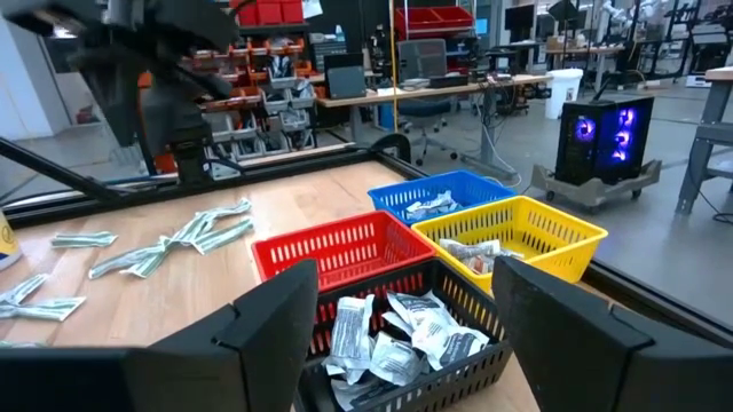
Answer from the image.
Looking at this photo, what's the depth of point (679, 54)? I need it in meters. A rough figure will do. 4.6 m
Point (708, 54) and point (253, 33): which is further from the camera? point (708, 54)
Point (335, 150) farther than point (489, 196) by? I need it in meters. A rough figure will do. 0.4 m
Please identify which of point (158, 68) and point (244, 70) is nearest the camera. point (158, 68)
